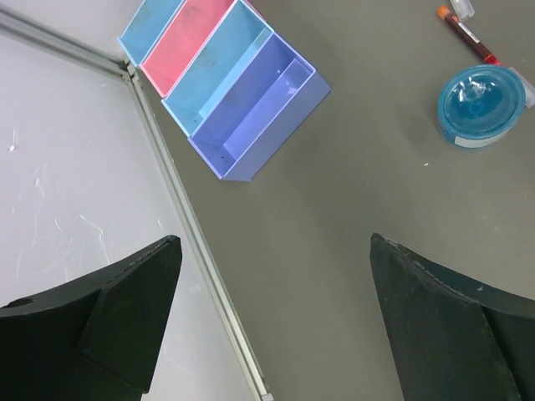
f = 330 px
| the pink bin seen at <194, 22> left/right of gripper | left |
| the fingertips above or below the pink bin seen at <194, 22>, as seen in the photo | below |
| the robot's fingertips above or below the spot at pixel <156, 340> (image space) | above |
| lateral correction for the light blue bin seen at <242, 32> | left |
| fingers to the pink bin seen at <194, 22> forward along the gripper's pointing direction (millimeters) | 416 |
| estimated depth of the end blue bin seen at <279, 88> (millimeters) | 442 |
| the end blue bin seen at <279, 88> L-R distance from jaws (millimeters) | right by 6 |
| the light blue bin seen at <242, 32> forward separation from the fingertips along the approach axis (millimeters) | 375 |
